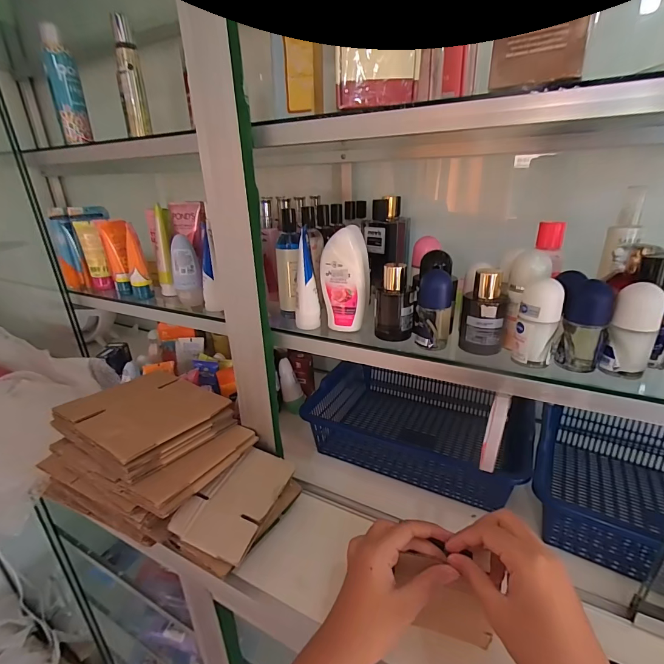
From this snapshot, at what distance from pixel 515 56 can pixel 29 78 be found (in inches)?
57.47

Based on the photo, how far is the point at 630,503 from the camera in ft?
1.652

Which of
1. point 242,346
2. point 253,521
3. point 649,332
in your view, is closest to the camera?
point 649,332

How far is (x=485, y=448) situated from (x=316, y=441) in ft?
1.023

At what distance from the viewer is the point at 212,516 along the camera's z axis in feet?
1.433

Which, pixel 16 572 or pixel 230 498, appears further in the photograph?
pixel 16 572

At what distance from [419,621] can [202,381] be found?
0.494 meters

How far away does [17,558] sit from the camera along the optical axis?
100.5 centimetres

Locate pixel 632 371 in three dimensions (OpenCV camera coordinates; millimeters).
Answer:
(284, 37, 339)

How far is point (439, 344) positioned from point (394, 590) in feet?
0.808

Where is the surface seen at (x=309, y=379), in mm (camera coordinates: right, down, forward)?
(-46, 98, 740)

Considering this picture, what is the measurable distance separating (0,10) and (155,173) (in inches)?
22.54

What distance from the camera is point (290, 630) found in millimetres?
391

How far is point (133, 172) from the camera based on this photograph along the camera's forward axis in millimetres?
1335

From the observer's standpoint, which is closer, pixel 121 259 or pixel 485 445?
pixel 485 445

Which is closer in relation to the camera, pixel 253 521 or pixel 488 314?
pixel 488 314

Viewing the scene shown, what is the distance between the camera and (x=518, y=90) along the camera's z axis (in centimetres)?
27.8

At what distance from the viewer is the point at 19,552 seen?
39.51 inches

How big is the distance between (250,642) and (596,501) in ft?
2.368

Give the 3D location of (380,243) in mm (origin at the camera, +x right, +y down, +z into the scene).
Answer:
(79, -143, 582)

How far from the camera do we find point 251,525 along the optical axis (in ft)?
1.409

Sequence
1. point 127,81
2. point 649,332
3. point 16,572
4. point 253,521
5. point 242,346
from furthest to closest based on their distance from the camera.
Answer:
point 16,572, point 127,81, point 242,346, point 253,521, point 649,332

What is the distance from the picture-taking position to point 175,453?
464 millimetres
